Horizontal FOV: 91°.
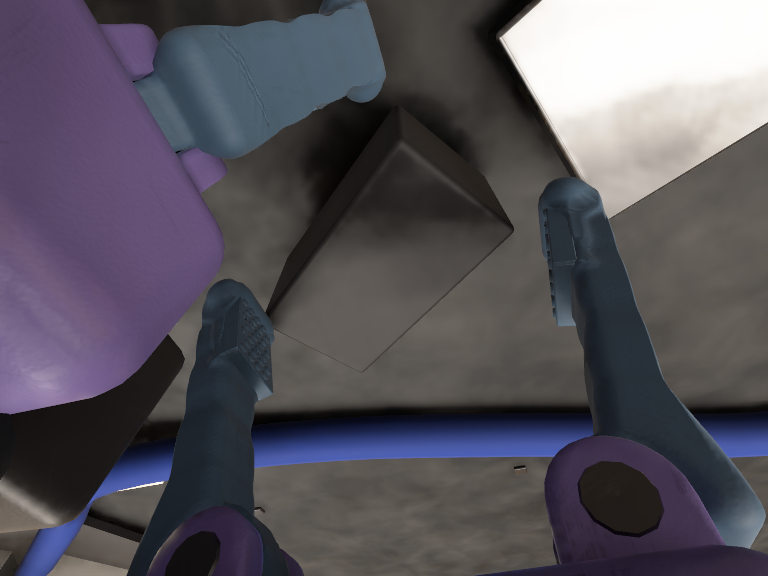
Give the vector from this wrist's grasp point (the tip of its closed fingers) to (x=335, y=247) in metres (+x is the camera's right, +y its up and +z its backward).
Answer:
(-0.019, 0.006, 0.006)

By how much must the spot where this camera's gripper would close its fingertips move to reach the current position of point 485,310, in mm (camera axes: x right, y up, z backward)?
(54, -21, -76)

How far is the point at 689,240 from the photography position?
184 mm

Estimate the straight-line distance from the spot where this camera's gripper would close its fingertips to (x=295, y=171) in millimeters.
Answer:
66

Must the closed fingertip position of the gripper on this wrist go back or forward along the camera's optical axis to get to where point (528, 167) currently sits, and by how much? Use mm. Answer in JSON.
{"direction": "forward", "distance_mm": 28}

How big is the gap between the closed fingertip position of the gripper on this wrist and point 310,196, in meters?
0.061

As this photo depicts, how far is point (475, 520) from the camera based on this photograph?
1.206 ft

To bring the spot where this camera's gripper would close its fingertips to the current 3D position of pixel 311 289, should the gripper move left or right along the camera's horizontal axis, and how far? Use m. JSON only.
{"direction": "left", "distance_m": 0.029}

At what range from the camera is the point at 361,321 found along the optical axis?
0.150 meters

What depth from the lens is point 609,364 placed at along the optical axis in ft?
0.221

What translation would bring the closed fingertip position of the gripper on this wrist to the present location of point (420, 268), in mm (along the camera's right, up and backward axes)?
(10, -1, 1)

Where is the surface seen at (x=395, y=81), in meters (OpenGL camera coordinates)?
(0.004, 0.078, -0.144)

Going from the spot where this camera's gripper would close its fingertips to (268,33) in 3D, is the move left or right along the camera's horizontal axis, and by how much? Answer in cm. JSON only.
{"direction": "left", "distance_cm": 2.6}

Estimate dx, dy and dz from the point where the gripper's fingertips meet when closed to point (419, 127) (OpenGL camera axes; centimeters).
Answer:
(1.1, 5.2, -0.6)

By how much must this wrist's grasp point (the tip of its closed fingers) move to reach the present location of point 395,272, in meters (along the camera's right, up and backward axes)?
(0.002, -0.003, 0.000)

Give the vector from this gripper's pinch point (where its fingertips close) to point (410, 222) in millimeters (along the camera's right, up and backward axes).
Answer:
(6, 13, 11)

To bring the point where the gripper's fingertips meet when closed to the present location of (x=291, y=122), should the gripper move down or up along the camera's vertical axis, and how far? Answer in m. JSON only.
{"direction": "up", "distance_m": 0.028}

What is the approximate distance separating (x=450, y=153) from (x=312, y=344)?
9.4 cm

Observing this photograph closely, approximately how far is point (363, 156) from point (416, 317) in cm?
6.6

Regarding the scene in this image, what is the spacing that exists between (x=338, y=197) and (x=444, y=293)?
5.5 centimetres
